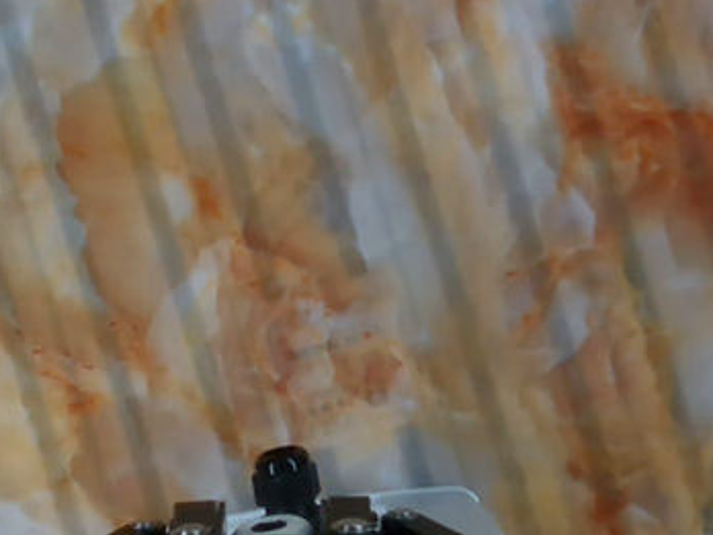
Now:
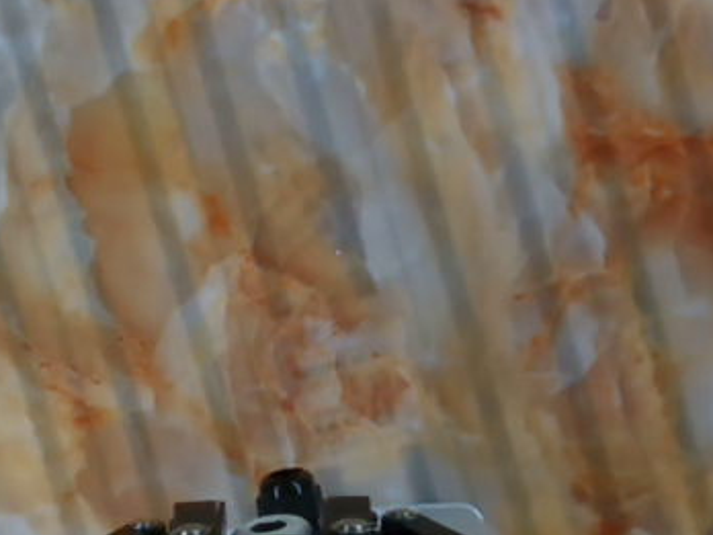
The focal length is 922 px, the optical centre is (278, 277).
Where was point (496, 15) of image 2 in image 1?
out of view
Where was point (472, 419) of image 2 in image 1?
[465, 397]
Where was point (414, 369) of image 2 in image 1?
[407, 349]
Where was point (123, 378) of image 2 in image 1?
[116, 363]
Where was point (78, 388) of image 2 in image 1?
[72, 374]
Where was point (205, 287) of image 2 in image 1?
[197, 271]
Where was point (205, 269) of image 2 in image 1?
[197, 252]
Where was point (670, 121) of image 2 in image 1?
[657, 96]
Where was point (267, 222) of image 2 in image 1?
[257, 204]
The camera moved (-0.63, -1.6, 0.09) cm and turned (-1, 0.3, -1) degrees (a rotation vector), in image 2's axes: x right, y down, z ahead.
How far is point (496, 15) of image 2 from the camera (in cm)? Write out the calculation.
In image 1: out of view, so can't triangulate
Depth by eye: about 41.9 cm
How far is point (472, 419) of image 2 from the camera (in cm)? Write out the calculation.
In image 1: (465, 397)
Lens distortion: small
Corrected for the turn = (465, 397) rotated by (1, -0.3, 1) degrees = (458, 384)
Shift in y = 384 - 419 = -35 px
Pixels from centre = 384 - 277 = 107 px
Depth = (focal length * move down - pixels from centre * move ahead) / shift = (922 * (-1.6) - 107 * 0.09) / (-35) = (-1475.2 - 9.63) / (-35) = -1484.83 / (-35) = 42.4 cm
